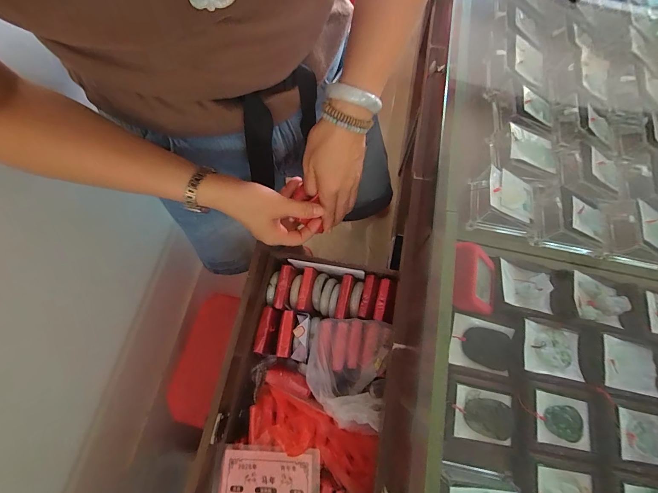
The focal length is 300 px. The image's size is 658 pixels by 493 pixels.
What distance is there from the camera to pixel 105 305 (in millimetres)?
558

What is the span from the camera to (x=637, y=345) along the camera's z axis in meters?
0.35

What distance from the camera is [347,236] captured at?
1301 mm

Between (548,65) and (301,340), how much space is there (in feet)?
2.00

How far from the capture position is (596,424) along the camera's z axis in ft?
1.05

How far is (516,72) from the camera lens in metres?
0.44

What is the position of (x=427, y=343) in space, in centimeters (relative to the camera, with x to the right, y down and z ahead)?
(9.1, 8.9, 27.9)

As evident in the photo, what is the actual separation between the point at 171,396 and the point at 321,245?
749mm

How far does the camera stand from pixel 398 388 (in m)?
0.41

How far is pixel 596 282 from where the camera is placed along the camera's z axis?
0.37 meters

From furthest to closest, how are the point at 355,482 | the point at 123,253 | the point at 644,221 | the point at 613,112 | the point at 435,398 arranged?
the point at 123,253 > the point at 613,112 > the point at 355,482 > the point at 644,221 > the point at 435,398

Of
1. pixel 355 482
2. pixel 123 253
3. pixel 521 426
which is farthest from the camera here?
pixel 123 253

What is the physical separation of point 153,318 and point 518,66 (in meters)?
0.82

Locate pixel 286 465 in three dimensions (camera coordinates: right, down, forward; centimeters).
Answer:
(-6.2, 32.3, 44.6)

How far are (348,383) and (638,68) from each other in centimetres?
65.3

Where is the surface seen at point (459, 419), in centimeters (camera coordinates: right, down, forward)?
(13.2, 17.4, 30.5)

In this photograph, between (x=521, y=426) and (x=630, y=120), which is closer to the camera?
(x=521, y=426)

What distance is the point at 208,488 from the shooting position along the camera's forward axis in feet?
1.43

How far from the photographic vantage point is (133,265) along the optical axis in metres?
0.61

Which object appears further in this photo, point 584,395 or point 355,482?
point 355,482

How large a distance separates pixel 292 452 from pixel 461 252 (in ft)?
1.15

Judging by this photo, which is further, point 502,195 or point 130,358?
point 130,358

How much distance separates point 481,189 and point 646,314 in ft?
0.77
